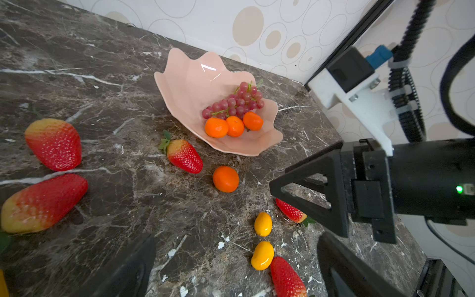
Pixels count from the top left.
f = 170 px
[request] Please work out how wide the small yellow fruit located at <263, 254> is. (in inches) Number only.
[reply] 1.0
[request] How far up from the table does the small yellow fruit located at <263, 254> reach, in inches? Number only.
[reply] 0.8
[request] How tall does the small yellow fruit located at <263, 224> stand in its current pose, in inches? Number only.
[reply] 0.9
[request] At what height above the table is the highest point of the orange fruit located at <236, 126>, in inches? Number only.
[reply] 1.5
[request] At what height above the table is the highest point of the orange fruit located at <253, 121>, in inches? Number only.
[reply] 2.2
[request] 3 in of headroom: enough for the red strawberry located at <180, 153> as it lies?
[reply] yes
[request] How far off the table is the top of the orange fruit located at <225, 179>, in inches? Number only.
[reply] 1.3
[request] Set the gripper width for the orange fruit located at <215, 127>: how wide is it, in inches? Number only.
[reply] 1.7
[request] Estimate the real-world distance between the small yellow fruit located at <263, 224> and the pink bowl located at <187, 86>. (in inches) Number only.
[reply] 11.0
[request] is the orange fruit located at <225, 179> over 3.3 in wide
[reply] no
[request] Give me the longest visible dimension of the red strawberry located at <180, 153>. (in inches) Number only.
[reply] 2.7
